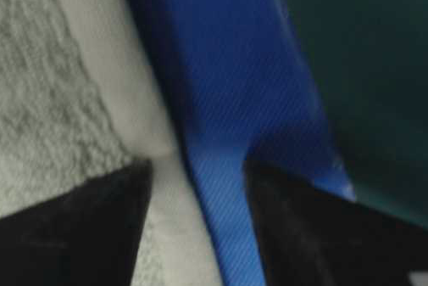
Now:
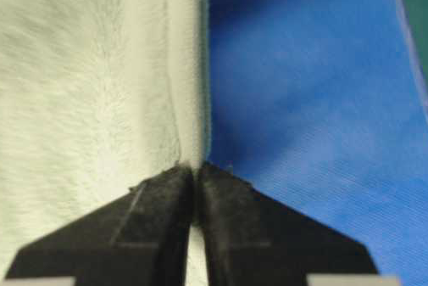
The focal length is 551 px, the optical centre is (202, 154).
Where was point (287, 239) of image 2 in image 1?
on the gripper
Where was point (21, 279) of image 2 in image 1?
on the gripper
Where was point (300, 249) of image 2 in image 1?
on the gripper
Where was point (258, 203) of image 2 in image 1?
on the gripper
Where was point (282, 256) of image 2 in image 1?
on the gripper
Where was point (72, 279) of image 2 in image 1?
on the gripper
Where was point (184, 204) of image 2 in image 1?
on the gripper
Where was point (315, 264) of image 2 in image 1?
on the gripper
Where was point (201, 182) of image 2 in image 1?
on the gripper
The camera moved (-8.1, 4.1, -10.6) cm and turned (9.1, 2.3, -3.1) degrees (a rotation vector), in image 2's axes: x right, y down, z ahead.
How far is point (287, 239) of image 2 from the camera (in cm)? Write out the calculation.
Same point in image 1: it moves with the camera, so can't triangulate
Estimated depth ≈ 9.1 cm
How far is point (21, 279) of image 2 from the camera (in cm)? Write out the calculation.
Same point in image 1: it moves with the camera, so can't triangulate
Estimated depth ≈ 7.9 cm
